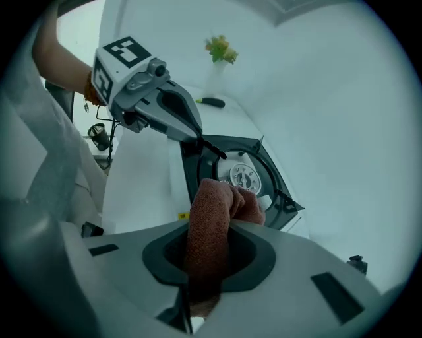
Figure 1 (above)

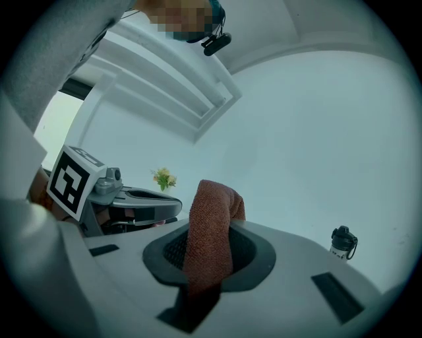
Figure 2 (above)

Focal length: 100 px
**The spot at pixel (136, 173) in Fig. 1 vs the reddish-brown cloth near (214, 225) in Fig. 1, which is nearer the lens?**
The reddish-brown cloth near (214, 225) in Fig. 1.

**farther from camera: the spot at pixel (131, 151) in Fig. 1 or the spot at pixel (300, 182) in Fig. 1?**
The spot at pixel (300, 182) in Fig. 1.

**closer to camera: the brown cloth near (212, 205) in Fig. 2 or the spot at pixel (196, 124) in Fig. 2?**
The brown cloth near (212, 205) in Fig. 2.

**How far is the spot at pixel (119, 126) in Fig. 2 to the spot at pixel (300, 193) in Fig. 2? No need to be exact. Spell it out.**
Forty-seven inches.

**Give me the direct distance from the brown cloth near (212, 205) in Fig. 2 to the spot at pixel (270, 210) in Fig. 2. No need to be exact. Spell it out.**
Twenty-one inches.

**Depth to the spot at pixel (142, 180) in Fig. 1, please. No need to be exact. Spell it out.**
Eight inches.

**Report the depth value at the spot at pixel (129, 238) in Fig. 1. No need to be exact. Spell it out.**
Two inches.

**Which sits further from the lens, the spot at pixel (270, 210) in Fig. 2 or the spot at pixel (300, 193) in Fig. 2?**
The spot at pixel (270, 210) in Fig. 2.

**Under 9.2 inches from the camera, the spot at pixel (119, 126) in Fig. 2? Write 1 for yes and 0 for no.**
0

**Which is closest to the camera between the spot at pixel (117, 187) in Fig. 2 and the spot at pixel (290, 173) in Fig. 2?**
The spot at pixel (117, 187) in Fig. 2.

